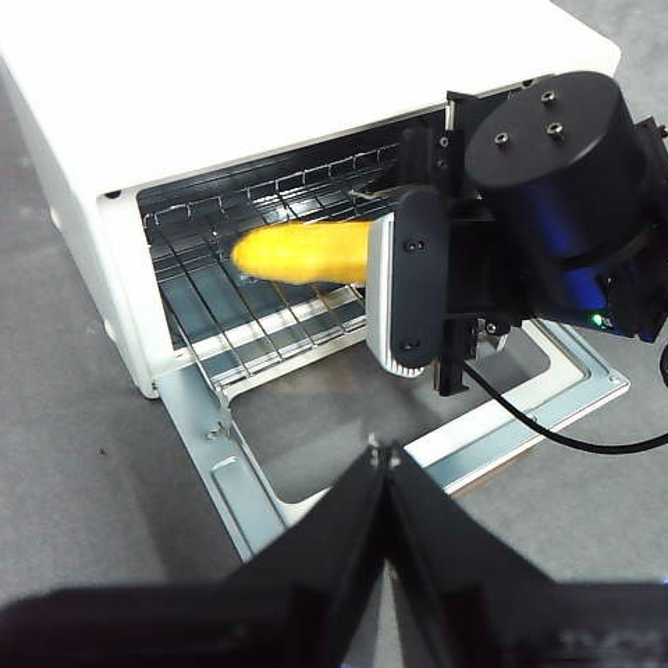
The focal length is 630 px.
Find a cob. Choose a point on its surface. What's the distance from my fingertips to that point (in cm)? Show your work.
Where the fingertips would meet: at (384, 462), depth ≈ 13.3 cm
Cob: at (302, 253), depth ≈ 36.2 cm
Ahead = object depth - fingertip depth = 36.2 - 13.3 = 22.9 cm
Right of the fingertips ≈ -4.7 cm
Down from the fingertips ≈ -7.3 cm
Total distance = sqrt(ahead^2 + right^2 + down^2) = sqrt(22.9^2 + (-4.7)^2 + (-7.3)^2) = 24.5 cm
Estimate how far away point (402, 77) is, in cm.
37.2
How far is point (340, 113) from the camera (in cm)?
34.2
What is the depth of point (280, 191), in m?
0.542
